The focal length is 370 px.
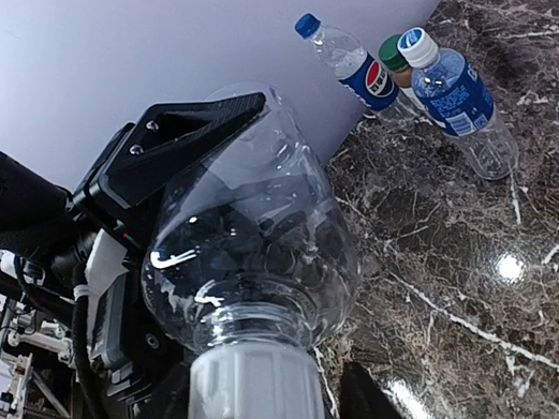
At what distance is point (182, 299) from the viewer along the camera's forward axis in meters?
0.098

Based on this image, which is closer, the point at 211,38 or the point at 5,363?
the point at 211,38

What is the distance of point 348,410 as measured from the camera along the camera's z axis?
0.277 feet

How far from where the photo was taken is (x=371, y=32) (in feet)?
2.048

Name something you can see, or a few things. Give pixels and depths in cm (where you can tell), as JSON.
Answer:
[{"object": "blue-labelled bottle", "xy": [455, 96], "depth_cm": 29.6}, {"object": "green cap", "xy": [393, 51]}, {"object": "Pepsi bottle", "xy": [364, 73], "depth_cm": 45.7}, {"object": "pale blue cap", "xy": [417, 45], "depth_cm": 27.7}]

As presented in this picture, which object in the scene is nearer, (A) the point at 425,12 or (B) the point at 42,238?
(B) the point at 42,238

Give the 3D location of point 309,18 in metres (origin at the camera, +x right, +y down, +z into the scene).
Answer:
(0.039, -0.237, 0.415)

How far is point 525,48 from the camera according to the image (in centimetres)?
40.5

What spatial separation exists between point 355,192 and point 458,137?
0.786 feet

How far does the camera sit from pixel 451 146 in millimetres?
458

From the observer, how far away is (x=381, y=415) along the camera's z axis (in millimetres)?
68

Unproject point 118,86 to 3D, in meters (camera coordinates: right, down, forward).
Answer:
(-0.254, -0.194, 0.520)

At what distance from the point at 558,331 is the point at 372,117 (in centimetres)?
45.8

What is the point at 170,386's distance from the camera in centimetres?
7.8

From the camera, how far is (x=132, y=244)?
7.07 inches

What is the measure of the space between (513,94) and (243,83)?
1.380ft

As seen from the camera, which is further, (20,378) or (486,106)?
(20,378)

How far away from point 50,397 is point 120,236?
3655 millimetres
